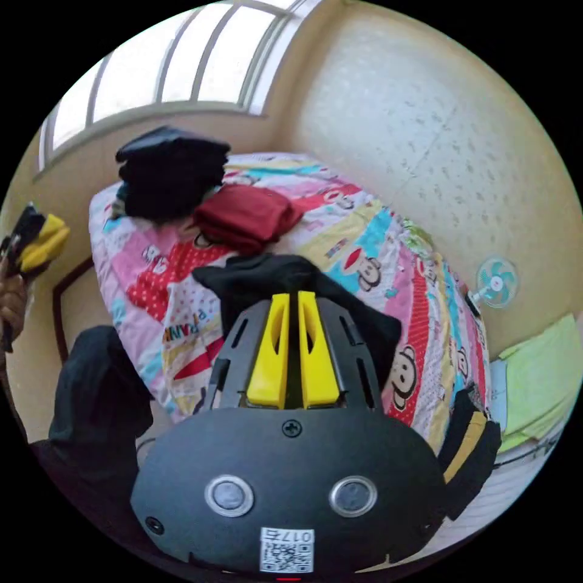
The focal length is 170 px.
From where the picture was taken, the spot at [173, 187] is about 313 millimeters away.
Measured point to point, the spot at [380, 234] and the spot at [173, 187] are 838 millimeters apart.
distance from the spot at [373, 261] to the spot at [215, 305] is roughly 540 millimeters
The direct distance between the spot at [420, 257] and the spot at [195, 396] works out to 1098 millimeters.
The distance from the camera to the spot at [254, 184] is 589 millimeters.
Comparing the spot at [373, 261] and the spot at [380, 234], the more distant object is the spot at [380, 234].
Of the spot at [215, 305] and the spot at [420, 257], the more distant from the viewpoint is the spot at [420, 257].
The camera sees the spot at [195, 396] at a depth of 207 millimeters.
